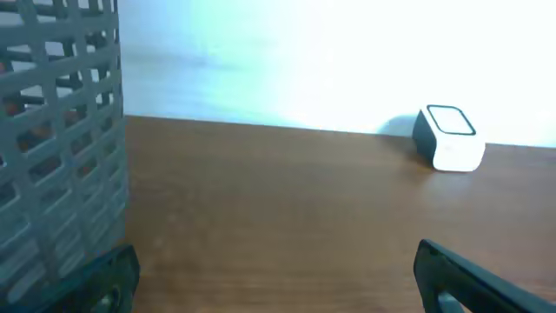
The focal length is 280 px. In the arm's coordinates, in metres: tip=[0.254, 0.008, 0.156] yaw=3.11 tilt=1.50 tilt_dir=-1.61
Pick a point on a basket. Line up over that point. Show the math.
Basket: pixel (60, 156)
Going straight down, the gripper lands: below the image
Error right in the image ≈ -0.146 m
Error up in the image ≈ 0.097 m
Image right, in the arm's axes = (cos(yaw), sin(yaw)) = (cos(3.11), sin(3.11)) = (-1.000, 0.032)
Image up, in the arm's axes = (-sin(yaw), cos(yaw)) = (-0.032, -1.000)
Move = error right × image right + error up × image up = -0.146 × (-1.000, 0.032) + 0.097 × (-0.032, -1.000) = (0.143, -0.102) m
Target = tip + move = (0.254, 0.008) + (0.143, -0.102) = (0.397, -0.094) m
Length of the move = √(0.143² + (-0.102)²) = 0.176 m
Already lined up (within 0.02 m)? 0.176 ≥ 0.02, so no
